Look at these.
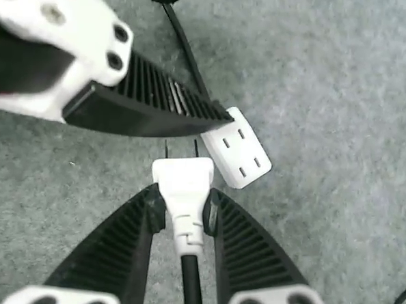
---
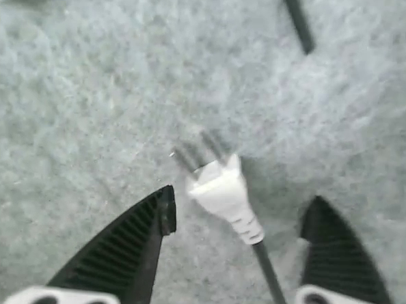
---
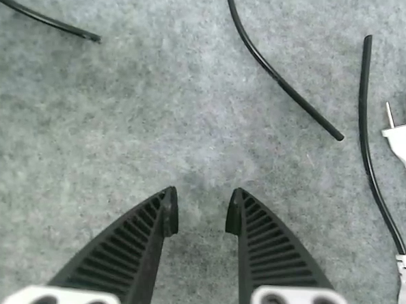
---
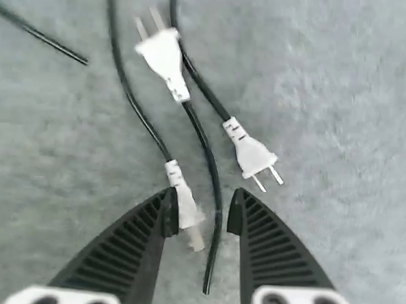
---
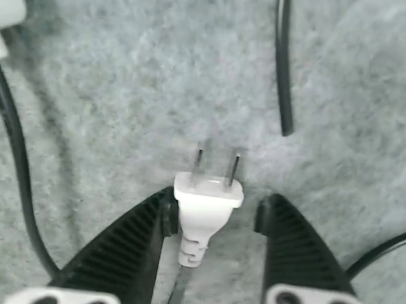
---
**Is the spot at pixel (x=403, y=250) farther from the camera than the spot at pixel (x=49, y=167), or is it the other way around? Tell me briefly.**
The spot at pixel (x=403, y=250), by depth.

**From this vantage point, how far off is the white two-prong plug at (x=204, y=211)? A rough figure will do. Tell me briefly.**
12cm.

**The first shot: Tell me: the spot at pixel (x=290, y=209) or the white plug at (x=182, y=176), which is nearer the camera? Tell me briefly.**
The white plug at (x=182, y=176) is closest.

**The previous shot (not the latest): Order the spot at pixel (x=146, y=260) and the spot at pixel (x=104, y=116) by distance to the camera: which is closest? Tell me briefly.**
The spot at pixel (x=146, y=260) is closer.

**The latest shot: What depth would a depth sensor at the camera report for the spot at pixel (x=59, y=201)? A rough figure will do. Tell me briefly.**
That's 12cm.

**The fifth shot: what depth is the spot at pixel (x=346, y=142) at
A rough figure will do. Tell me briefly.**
About 11cm.

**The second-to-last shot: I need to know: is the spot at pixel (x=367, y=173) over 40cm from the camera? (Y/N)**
N.

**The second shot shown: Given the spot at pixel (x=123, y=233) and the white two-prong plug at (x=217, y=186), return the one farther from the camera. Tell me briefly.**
I'd go with the white two-prong plug at (x=217, y=186).

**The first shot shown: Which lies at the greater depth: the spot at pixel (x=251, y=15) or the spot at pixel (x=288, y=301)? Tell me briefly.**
Probably the spot at pixel (x=251, y=15).

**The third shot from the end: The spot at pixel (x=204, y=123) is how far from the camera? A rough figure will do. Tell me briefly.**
Somewhere near 15cm.

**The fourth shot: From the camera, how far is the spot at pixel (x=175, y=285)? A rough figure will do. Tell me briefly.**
Close to 19cm.

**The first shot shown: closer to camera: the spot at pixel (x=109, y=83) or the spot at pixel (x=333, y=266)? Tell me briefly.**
The spot at pixel (x=109, y=83) sits closer.

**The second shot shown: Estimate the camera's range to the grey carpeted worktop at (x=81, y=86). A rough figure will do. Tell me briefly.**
It's roughly 12cm from the lens.

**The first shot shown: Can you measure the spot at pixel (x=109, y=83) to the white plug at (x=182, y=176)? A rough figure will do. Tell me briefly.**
They're about 5cm apart.

